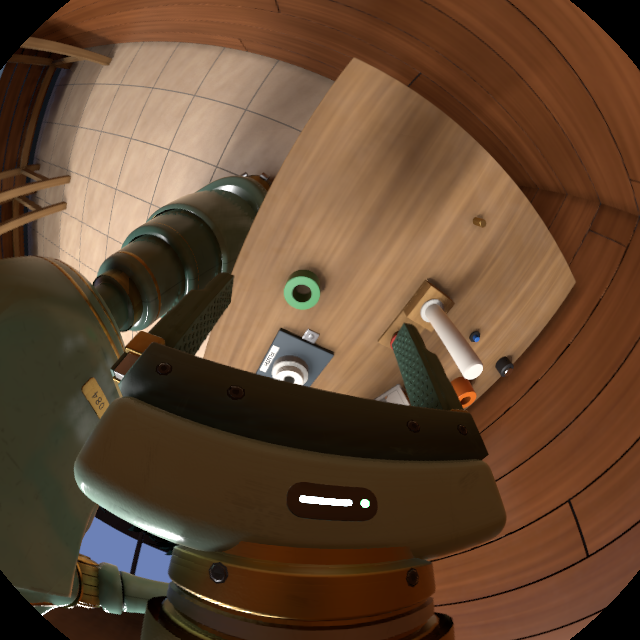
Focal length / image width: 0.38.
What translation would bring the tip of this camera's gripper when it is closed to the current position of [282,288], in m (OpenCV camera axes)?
(-0.059, -0.046, 0.235)

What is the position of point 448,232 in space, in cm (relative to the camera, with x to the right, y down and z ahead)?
(20.1, -13.7, 33.0)

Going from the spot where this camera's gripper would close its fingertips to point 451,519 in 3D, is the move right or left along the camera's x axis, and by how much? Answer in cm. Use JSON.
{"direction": "right", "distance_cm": 3.2}

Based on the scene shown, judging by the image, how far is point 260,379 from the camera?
63mm

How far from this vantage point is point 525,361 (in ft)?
1.477

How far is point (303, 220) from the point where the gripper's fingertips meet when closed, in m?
0.227

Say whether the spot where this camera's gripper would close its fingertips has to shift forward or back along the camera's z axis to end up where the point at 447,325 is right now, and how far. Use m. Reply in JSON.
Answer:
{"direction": "forward", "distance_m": 0.153}

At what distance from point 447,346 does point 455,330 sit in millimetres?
25

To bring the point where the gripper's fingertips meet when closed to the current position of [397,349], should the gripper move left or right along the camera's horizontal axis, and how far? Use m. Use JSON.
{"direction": "right", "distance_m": 0.052}

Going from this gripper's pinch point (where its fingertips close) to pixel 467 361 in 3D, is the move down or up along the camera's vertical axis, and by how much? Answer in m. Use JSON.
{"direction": "down", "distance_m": 0.053}

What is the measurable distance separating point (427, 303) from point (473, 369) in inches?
5.77

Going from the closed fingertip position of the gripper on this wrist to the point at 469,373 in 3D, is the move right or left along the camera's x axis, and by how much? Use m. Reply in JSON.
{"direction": "right", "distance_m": 0.174}

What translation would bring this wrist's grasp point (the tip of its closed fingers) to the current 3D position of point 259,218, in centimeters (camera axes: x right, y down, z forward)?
(-8.7, -14.4, 17.7)

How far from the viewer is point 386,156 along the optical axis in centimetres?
27.9

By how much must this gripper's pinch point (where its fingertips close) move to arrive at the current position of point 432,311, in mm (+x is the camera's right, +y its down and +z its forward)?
(173, -8, 194)

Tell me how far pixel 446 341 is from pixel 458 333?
0.020 m

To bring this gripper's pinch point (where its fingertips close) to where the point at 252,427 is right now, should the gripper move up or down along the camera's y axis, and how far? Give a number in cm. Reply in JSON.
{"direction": "down", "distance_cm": 2.9}

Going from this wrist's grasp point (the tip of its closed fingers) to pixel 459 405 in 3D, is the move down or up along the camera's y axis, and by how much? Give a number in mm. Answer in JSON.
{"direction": "down", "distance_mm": 45}

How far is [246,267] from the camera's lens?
14.55 inches

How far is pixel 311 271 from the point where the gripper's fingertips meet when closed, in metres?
0.230
